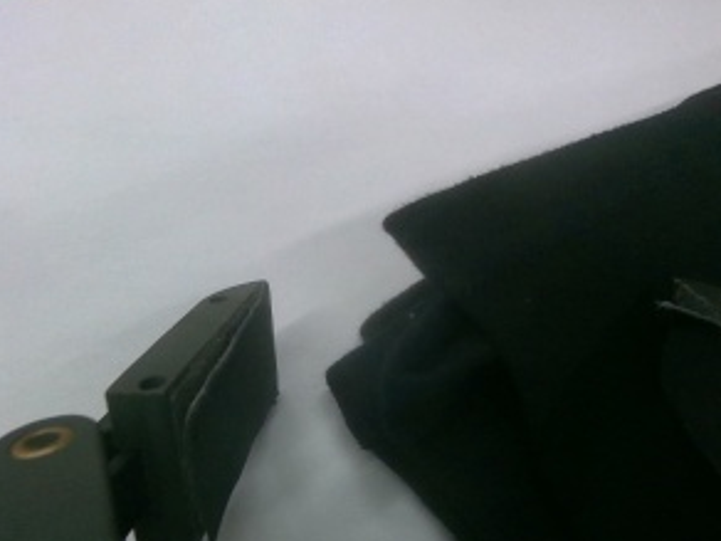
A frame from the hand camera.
Please determine whether the spot at (25, 119) is closer to the camera than the spot at (532, 473). Answer yes or no.
=> No.
Report the depth value at the cloth @ (655, 268). Give it in centimetres.
=> 10.1 cm.
Tell me the distance from the viewpoint to the spot at (616, 381). Give it in centimetres.
=> 8.9 cm.
Let me know the depth of the spot at (60, 448). Give it in centimetres.
=> 6.2 cm.
Camera distance of the spot at (230, 25)? Give it in centimetres.
=> 16.8 cm.
What depth would a depth sensor at the camera report for the spot at (255, 62)? Give it in centimetres.
=> 15.9 cm.
